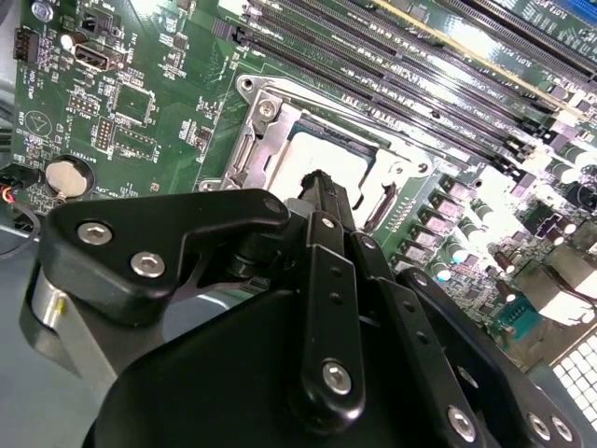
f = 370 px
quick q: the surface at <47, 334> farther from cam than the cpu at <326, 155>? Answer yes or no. no
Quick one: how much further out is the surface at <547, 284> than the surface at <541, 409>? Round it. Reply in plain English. The surface at <547, 284> sits deeper in the scene than the surface at <541, 409>, by 0.11 m.
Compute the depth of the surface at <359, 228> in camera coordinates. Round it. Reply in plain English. In camera coordinates, the surface at <359, 228> has a depth of 0.20 m.
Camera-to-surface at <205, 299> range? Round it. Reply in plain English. The surface at <205, 299> sits 0.23 m from the camera.
